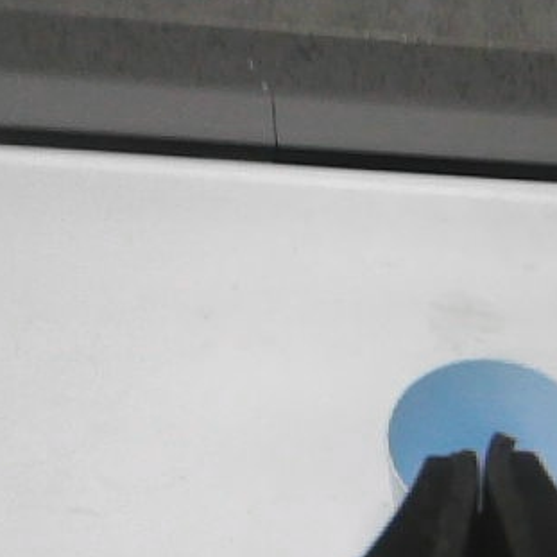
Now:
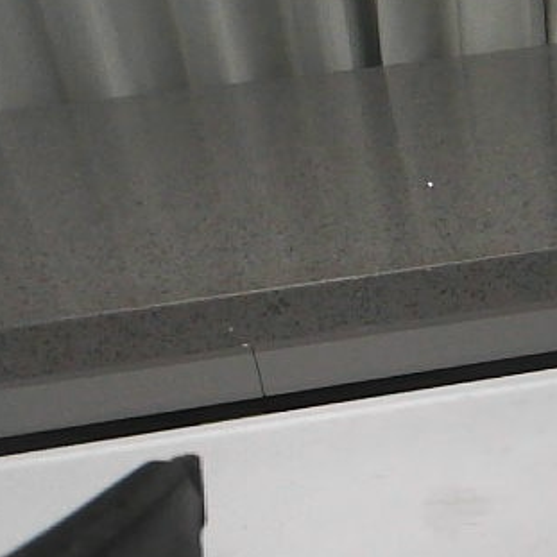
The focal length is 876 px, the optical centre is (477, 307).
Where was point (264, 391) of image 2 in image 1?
[277, 140]
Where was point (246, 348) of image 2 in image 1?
[265, 89]
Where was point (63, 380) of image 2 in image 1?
[55, 81]
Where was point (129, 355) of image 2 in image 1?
[133, 69]
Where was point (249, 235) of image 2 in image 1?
out of view
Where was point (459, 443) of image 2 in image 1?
[482, 251]
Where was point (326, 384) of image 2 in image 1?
[348, 152]
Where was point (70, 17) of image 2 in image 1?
out of view
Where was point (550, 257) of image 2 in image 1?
out of view
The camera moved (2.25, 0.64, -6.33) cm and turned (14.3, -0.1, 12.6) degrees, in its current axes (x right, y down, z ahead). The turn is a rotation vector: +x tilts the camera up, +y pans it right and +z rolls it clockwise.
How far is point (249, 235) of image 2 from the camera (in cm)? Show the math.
Match in image 1: out of view, so can't triangulate
Depth: about 65.8 cm
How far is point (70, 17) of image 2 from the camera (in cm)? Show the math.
Match in image 1: out of view, so can't triangulate
Depth: about 108.6 cm
